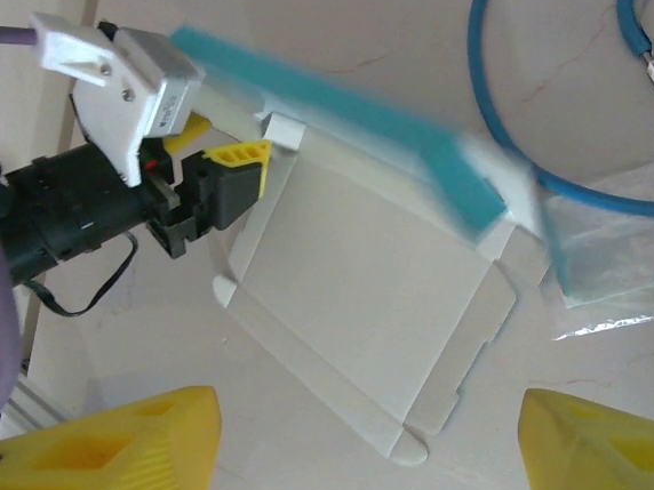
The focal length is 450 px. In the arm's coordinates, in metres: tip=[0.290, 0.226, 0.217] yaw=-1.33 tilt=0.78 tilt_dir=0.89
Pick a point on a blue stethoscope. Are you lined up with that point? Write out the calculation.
Blue stethoscope: at (636, 38)
Going straight down, the gripper lands at: (543, 343)
Gap right in the picture ≈ 0.058 m
Gap up in the picture ≈ 0.172 m
Picture right, in the arm's axes = (cos(yaw), sin(yaw)) = (cos(-1.33), sin(-1.33)) = (0.238, -0.971)
Picture up, in the arm's axes = (-sin(yaw), cos(yaw)) = (0.971, 0.238)
Move = gap right × picture right + gap up × picture up = 0.058 × (0.238, -0.971) + 0.172 × (0.971, 0.238) = (0.181, -0.015) m
New position = tip + move = (0.290, 0.226) + (0.181, -0.015) = (0.471, 0.211) m
Length of the move = √(0.181² + (-0.015)²) = 0.182 m
Lined up (within 0.02 m)? 0.182 ≥ 0.02, so no
